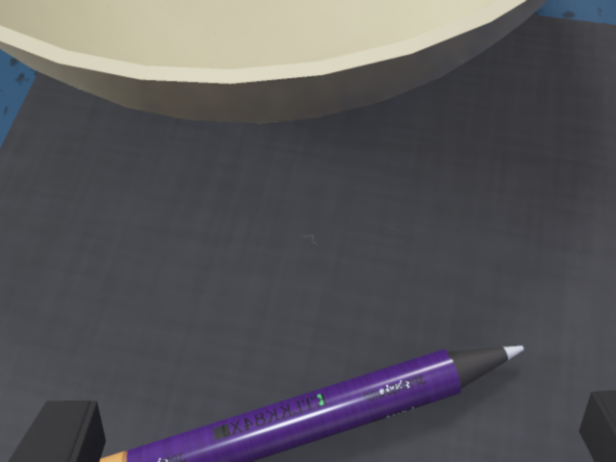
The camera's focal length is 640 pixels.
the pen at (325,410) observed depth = 13.4 centimeters
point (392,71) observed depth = 11.5 centimeters
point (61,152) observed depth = 17.8 centimeters
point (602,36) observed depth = 18.6 centimeters
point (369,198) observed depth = 16.6 centimeters
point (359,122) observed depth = 17.7 centimeters
